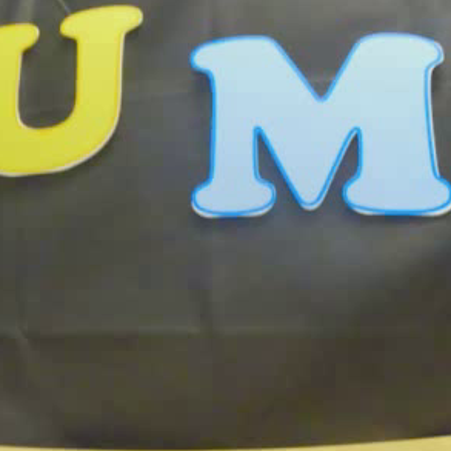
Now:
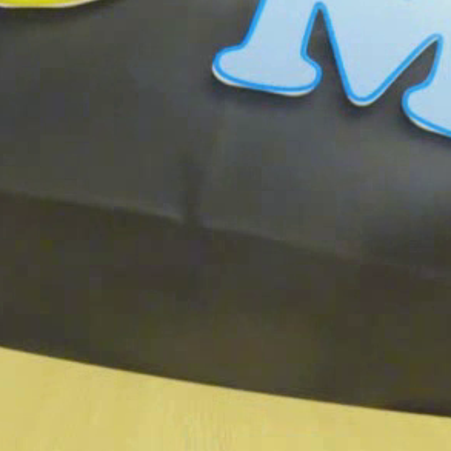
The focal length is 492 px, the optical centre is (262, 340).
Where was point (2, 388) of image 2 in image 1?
out of view
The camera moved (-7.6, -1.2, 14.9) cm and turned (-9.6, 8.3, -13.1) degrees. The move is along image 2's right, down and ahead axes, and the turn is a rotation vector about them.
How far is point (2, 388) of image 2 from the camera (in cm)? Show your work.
Same point in image 1: out of view, so can't triangulate
Depth ≈ 45.4 cm
